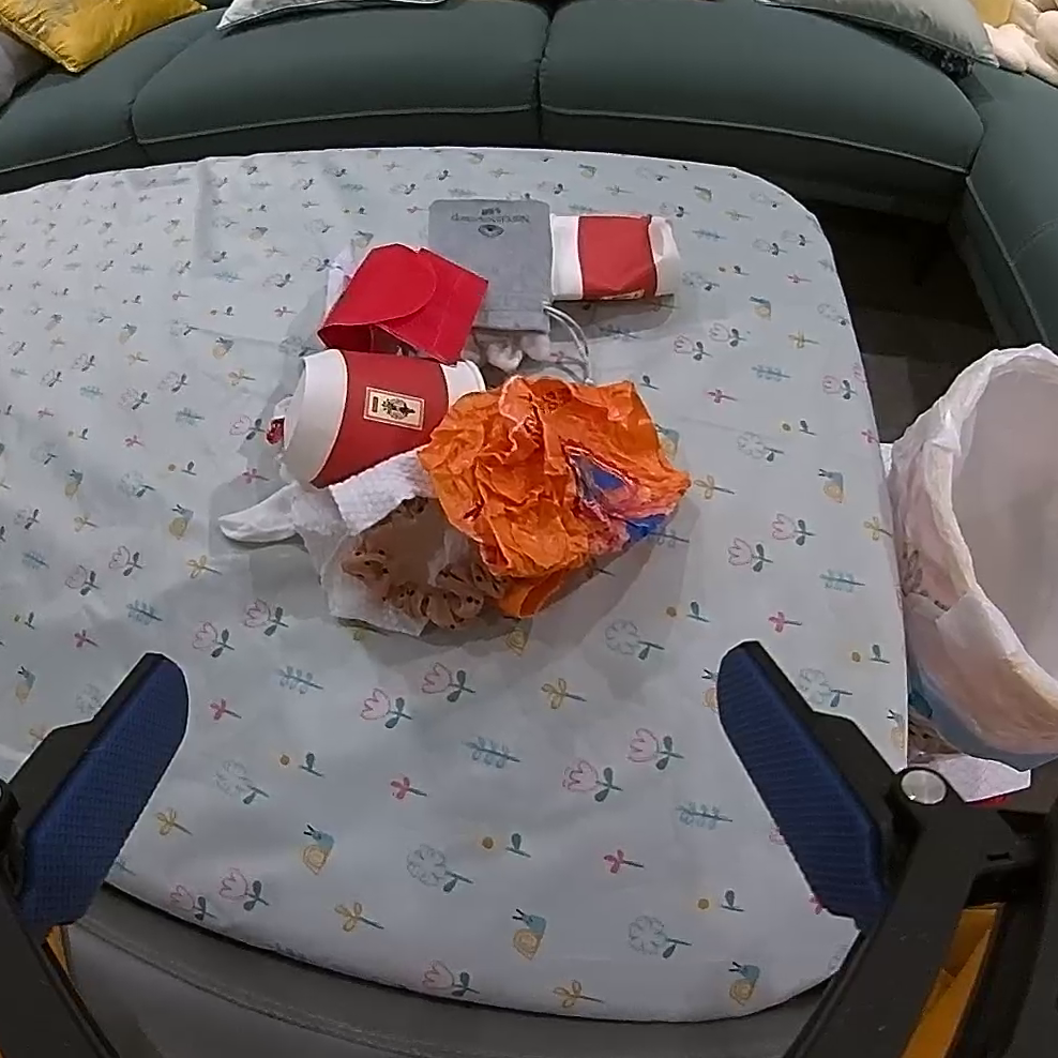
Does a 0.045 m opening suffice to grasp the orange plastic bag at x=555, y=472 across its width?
Nope
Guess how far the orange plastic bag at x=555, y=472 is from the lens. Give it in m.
0.26 m
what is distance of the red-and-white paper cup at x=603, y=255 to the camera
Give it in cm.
39 cm
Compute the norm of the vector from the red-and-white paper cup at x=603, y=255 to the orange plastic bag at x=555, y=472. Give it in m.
0.19 m
